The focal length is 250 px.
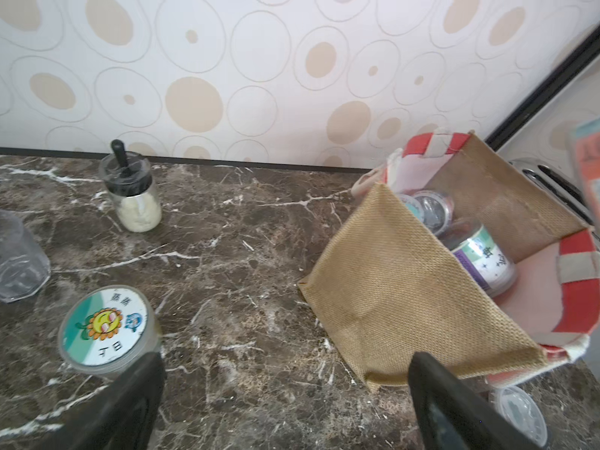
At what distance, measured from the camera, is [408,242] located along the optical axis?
25.2 centimetres

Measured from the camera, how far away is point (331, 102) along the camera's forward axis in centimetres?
53.9

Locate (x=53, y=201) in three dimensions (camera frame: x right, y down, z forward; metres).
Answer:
(-0.407, -0.036, 0.390)

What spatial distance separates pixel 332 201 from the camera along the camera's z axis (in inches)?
22.58

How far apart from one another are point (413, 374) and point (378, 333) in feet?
0.769

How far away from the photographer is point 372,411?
0.363 meters

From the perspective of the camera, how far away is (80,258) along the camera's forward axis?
357 mm

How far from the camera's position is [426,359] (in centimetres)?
9.0

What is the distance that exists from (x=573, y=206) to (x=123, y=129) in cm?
80.9

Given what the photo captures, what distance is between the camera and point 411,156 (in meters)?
0.357

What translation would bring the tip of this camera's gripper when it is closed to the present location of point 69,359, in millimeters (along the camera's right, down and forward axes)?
(-217, 71, 134)

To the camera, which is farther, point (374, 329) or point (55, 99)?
point (55, 99)

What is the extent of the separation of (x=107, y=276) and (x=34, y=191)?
20.3 cm

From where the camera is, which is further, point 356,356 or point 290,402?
point 356,356

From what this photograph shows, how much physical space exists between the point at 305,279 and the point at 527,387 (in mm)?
419

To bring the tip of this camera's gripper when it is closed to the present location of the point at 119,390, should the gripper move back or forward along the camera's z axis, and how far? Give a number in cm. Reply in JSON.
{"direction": "back", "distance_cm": 2.4}

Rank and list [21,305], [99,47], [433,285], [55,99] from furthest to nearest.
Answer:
[55,99] → [99,47] → [21,305] → [433,285]

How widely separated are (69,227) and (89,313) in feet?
0.677

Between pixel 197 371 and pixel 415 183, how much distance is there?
41.0 cm

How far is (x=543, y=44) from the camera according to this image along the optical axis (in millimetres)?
540

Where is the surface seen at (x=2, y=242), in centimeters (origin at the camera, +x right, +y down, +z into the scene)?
(-34.7, 1.9, 27.3)

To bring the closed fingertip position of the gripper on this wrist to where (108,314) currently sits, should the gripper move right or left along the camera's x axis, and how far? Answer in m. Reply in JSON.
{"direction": "left", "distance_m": 0.199}

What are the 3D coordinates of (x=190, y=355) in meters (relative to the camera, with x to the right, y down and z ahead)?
(-0.150, 0.165, 0.334)

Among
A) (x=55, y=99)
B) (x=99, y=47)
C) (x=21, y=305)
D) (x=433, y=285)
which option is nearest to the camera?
(x=433, y=285)

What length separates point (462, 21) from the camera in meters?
0.468

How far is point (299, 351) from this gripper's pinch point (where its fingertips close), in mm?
311

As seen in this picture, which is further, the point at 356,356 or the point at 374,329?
the point at 356,356
